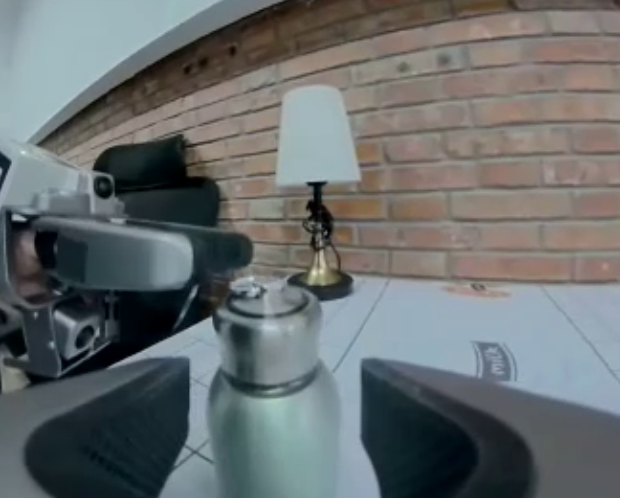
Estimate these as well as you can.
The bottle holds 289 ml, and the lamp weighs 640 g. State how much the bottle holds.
The bottle holds 289 ml.

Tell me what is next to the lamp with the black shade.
The lamp's shade is white, not black, and it stands in front of a brick wall.

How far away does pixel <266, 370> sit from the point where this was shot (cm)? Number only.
12.3

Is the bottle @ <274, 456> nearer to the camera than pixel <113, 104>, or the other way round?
bottle @ <274, 456>

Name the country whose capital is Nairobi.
Nairobi is the capital of Kenya.

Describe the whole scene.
A pale green bottle with a metallic top stands between two dark gripper fingers over a white surface. Behind it are a table lamp with a white shade and a brick wall. Another robotic gripper and a black chair are on the left.

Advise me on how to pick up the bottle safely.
Grip its body firmly and keep it upright.

